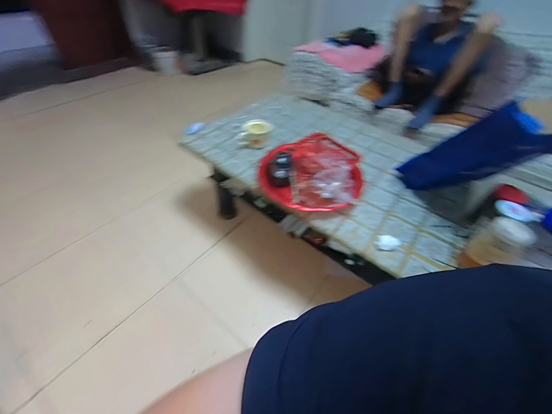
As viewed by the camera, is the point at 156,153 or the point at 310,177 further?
the point at 156,153

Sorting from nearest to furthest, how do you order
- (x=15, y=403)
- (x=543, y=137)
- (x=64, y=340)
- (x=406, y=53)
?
(x=543, y=137) < (x=15, y=403) < (x=64, y=340) < (x=406, y=53)

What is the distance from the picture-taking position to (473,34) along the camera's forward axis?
1.189 m

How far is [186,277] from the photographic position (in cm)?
107.9

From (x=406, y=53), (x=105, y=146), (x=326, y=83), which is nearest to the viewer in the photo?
(x=406, y=53)

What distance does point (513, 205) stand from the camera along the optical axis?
624 millimetres

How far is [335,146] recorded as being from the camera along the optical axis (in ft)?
2.952

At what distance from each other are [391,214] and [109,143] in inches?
89.16

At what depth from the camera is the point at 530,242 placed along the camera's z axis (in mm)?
531

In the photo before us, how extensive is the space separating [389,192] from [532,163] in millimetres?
724

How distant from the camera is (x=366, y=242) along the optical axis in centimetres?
70.8

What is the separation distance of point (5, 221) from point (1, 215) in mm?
46

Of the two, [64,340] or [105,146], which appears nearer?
[64,340]

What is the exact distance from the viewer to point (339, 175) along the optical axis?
30.38 inches

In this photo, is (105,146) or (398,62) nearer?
(398,62)

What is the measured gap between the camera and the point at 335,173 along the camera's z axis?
77.1cm

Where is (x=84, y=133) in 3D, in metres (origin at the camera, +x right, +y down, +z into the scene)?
(-1.547, -0.594, 1.987)

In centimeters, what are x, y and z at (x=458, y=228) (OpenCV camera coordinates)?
(56.8, 6.6, 76.4)

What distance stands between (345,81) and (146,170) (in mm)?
1766

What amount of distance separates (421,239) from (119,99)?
234.5cm

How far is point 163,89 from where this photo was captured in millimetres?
2037

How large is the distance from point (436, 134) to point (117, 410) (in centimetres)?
184.2

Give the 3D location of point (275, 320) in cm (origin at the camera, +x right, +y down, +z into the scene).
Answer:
(-0.1, 44.8, 97.3)
